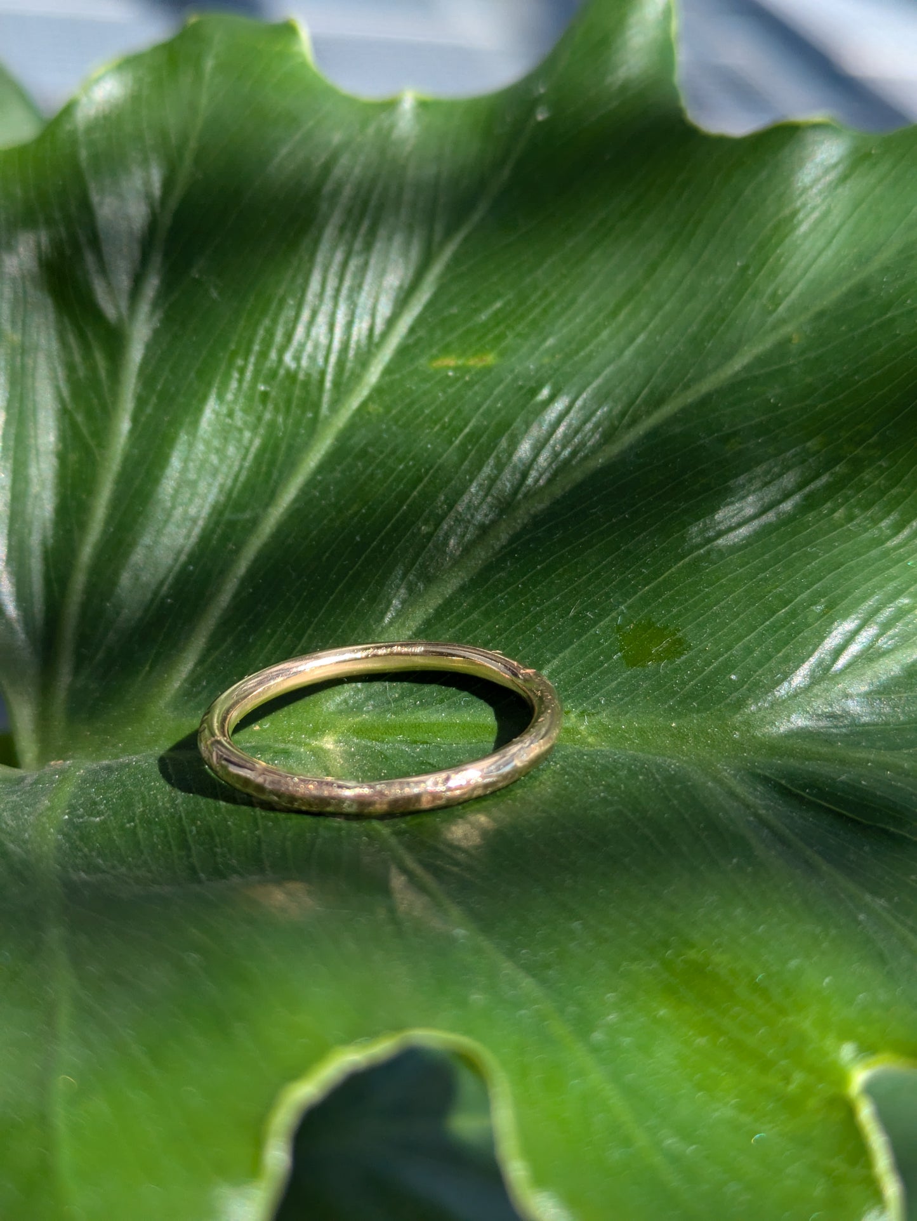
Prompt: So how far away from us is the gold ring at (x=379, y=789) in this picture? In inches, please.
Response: Somewhere near 3.7 in.

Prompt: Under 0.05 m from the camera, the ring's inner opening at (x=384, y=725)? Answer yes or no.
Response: No

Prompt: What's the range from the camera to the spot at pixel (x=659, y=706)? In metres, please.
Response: 0.101 m or so.

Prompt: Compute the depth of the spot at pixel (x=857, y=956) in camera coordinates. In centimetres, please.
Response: It's 8.1 cm away.

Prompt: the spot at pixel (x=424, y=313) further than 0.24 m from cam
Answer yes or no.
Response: No

